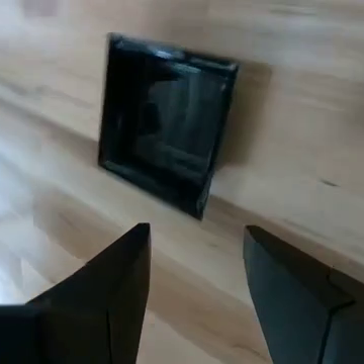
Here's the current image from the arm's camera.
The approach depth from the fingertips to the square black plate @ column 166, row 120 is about 0.052 m.
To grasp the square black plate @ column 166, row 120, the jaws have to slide left.
